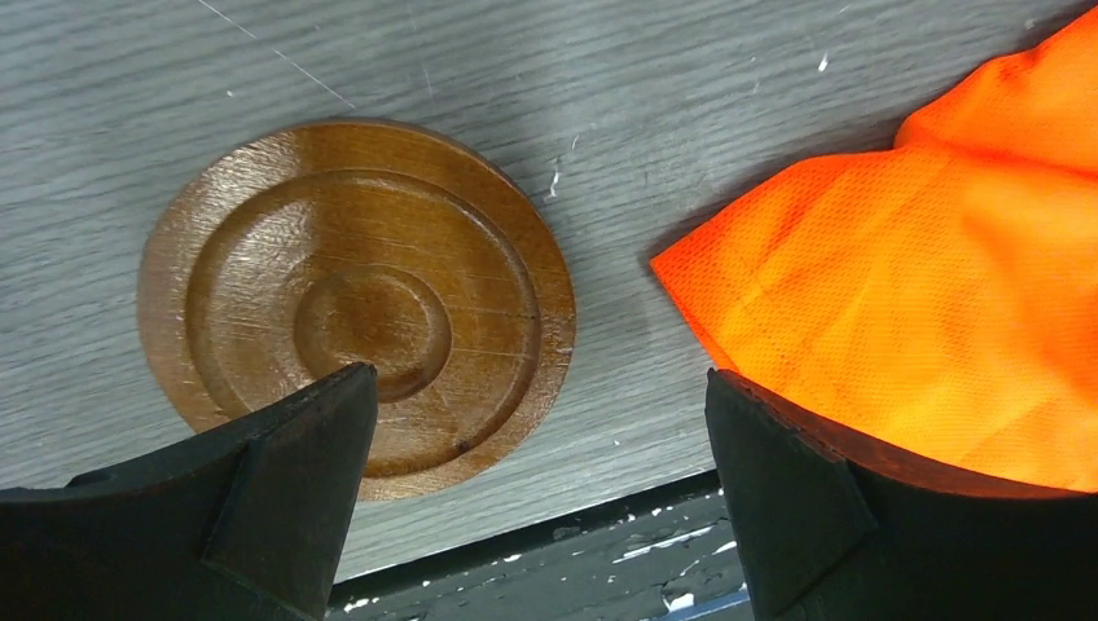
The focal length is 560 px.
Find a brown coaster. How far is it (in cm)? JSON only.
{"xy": [352, 246], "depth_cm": 14.0}
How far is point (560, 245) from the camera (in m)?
0.157
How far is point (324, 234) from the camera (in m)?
0.137
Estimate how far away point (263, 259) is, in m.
0.137
